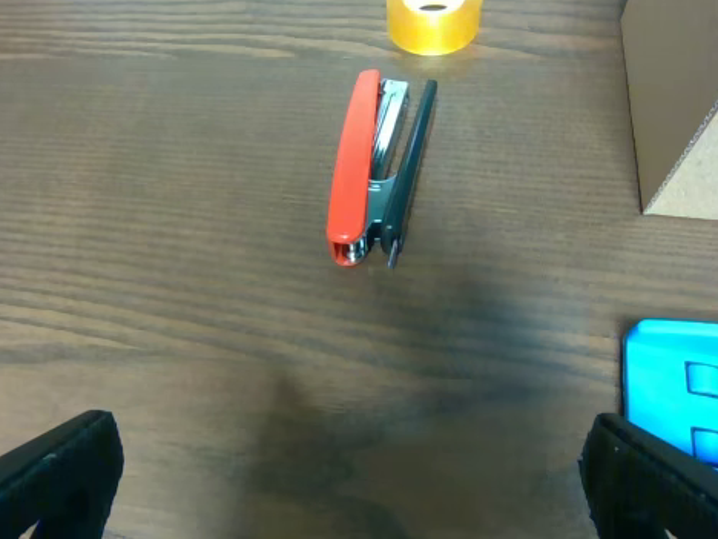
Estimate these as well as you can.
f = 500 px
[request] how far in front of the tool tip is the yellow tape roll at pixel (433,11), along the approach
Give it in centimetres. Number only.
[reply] 21.6
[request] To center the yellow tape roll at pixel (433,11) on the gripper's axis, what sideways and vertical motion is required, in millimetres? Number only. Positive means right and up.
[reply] [+45, +77]
